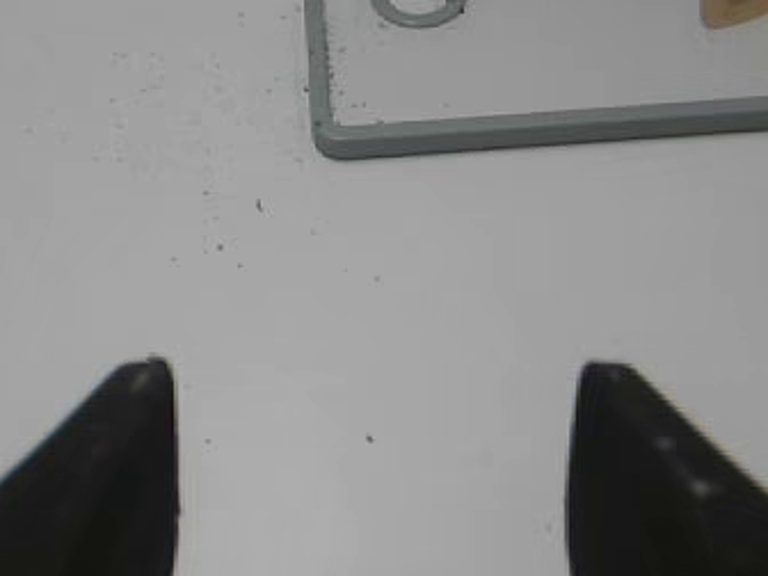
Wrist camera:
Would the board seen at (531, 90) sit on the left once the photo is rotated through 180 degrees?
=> yes
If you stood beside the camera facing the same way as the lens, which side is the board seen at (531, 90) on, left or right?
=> right
